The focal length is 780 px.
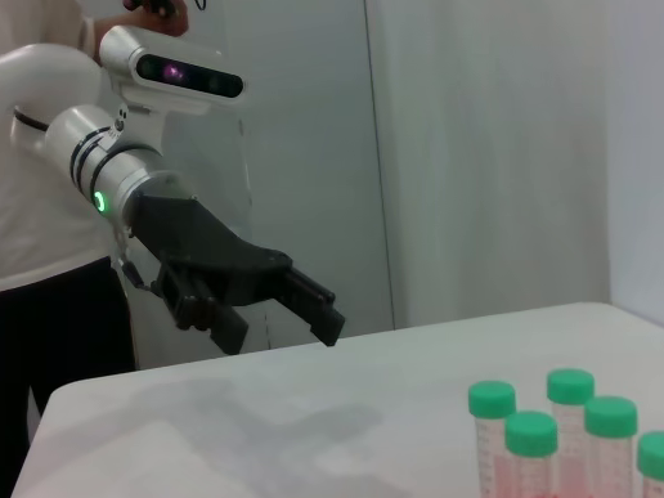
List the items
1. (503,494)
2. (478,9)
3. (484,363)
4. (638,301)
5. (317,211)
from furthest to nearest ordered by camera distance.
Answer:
(317,211) → (478,9) → (638,301) → (484,363) → (503,494)

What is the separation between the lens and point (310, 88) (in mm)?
2040

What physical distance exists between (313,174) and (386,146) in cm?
21.3

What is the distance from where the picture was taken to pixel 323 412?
60.0 centimetres

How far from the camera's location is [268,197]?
2077 millimetres

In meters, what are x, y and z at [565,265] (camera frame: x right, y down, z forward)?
(0.390, 0.028, 1.300)

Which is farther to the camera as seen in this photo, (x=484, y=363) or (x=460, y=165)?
(x=460, y=165)

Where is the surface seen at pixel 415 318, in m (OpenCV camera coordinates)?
(0.219, 0.183, 2.049)

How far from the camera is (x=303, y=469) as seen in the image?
513 millimetres

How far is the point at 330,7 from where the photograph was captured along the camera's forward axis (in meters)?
2.01

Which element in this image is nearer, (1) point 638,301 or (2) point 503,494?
(2) point 503,494

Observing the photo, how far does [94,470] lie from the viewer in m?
0.53

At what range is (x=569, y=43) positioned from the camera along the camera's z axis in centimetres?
118.0

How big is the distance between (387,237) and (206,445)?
1615mm

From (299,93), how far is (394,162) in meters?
0.31

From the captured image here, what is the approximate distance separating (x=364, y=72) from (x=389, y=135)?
0.19 m

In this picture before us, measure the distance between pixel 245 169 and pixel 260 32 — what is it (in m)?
0.35

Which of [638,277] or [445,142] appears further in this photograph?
[445,142]

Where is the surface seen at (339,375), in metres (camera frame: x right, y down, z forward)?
(0.006, 0.109, 0.674)

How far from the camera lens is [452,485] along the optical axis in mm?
479

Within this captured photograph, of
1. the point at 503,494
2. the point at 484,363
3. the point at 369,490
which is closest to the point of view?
the point at 503,494

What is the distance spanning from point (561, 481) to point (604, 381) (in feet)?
0.94

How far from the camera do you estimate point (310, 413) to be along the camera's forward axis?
0.60m
